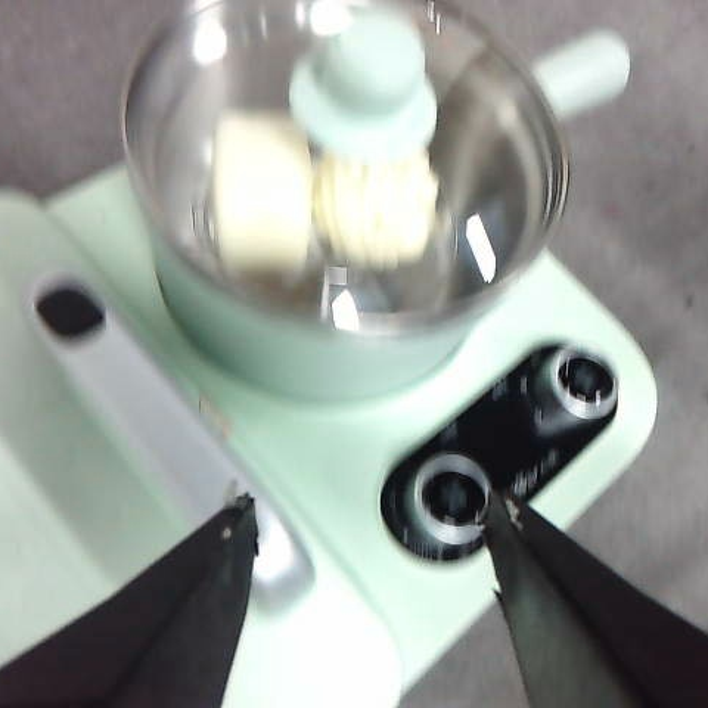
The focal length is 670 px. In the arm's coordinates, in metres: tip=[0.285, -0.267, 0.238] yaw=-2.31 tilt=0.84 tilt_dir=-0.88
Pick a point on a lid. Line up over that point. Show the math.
Lid: at (291, 165)
Spot straight below the gripper: (326, 601)
Error right in the picture ~ -0.021 m
Error up in the picture ~ 0.148 m
Picture right, in the arm's axes = (cos(yaw), sin(yaw)) = (cos(-2.31), sin(-2.31)) = (-0.674, -0.739)
Picture up, in the arm's axes = (-sin(yaw), cos(yaw)) = (0.739, -0.674)
Move = error right * picture right + error up * picture up = -0.021 * (-0.674, -0.739) + 0.148 * (0.739, -0.674) = (0.124, -0.084) m
Target = tip + move = (0.285, -0.267) + (0.124, -0.084) = (0.409, -0.351) m
Distance to move = sqrt(0.124**2 + (-0.084)**2) = 0.150 m
Already lined up (within 0.02 m)? 0.150 >= 0.02, so no
